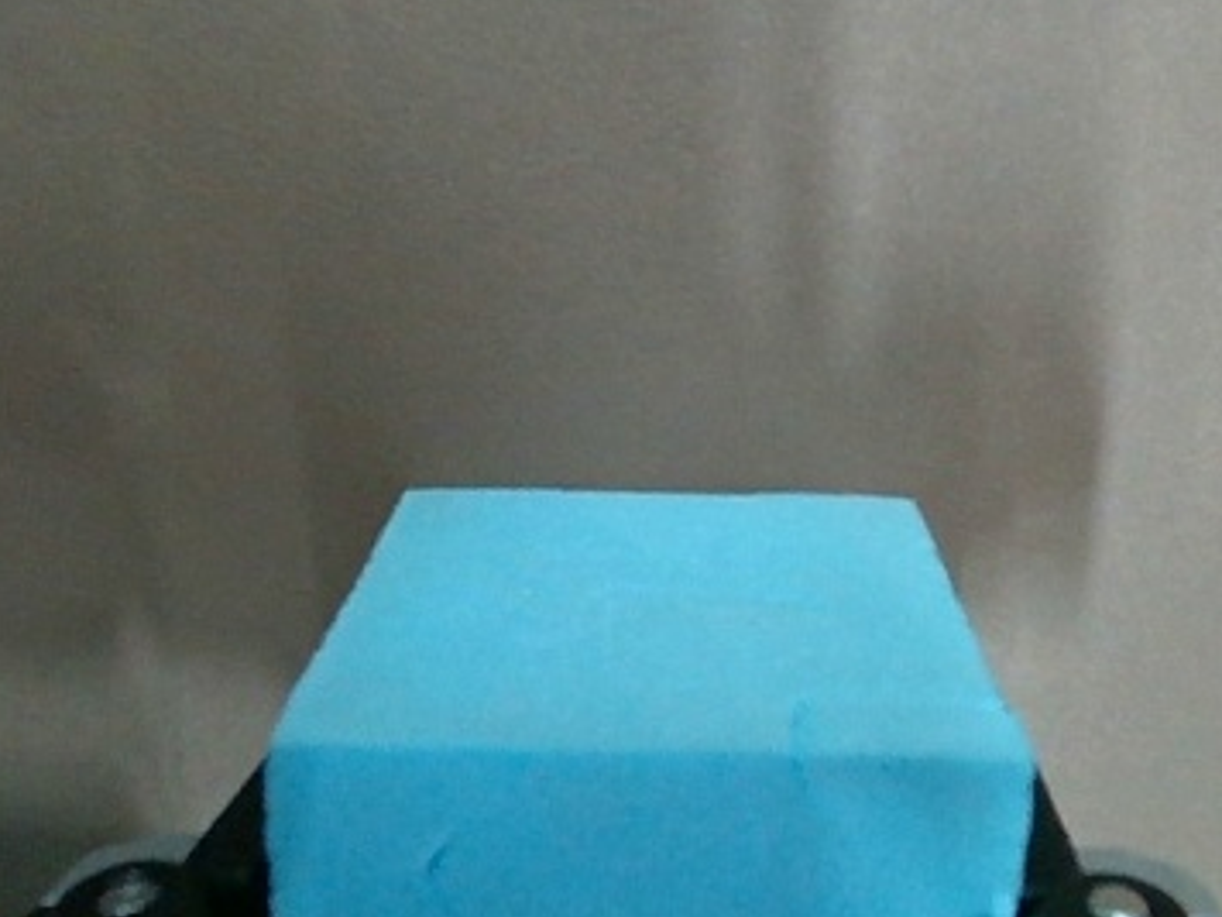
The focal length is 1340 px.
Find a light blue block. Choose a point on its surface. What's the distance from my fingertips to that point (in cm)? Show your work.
Where the fingertips would meet: at (661, 803), depth ≈ 16.4 cm
Light blue block: at (653, 781), depth ≈ 10.3 cm
Forward = object depth - fingertip depth = 10.3 - 16.4 = -6.1 cm
Right of the fingertips ≈ 0.3 cm
Down from the fingertips ≈ -2.5 cm
Straight-line distance = √(forward² + right² + down²) = √((-6.1)² + 0.3² + (-2.5)²) = 6.6 cm
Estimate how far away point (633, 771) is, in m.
0.10
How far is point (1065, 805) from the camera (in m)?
0.17
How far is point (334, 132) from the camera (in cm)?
14.9
